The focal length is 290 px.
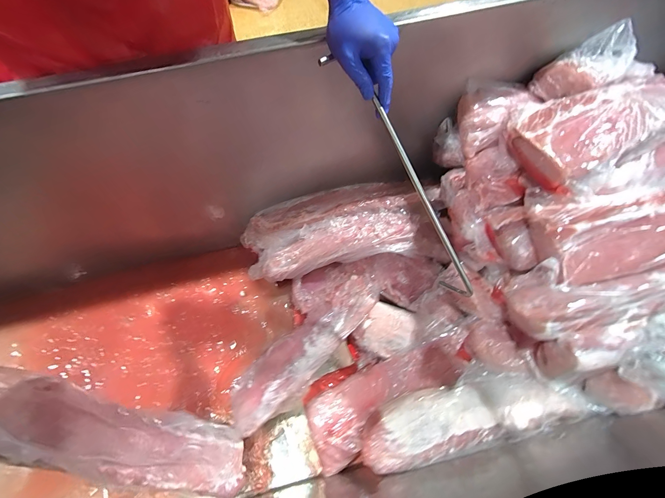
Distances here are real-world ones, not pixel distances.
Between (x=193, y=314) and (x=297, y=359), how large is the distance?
0.33 m

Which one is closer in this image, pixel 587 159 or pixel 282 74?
pixel 587 159

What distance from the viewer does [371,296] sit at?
0.72 metres

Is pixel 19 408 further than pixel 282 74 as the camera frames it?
No

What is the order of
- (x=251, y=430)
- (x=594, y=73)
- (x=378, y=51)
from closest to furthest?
(x=378, y=51) < (x=594, y=73) < (x=251, y=430)

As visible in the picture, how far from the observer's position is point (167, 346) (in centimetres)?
74.3

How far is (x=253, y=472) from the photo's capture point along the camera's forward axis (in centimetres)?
63.1

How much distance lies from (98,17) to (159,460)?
0.69 m

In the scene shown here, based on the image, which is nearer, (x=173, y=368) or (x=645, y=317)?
(x=645, y=317)

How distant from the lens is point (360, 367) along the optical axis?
0.70 m

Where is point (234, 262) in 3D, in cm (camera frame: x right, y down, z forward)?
(-28.6, 4.0, 85.2)

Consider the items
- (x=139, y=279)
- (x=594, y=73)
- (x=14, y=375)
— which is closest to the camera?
(x=14, y=375)

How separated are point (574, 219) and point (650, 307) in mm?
158

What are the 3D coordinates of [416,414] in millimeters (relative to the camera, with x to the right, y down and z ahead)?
(159, 315, 554)

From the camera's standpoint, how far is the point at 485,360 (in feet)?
1.88

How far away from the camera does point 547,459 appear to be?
1.553 feet

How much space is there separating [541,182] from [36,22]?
0.71m

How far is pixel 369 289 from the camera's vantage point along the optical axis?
721mm

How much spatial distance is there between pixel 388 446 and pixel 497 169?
0.56m

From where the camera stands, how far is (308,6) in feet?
5.41

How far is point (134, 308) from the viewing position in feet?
2.56

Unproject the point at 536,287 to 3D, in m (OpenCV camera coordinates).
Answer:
(0.328, 0.062, 0.470)

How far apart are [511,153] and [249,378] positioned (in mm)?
719
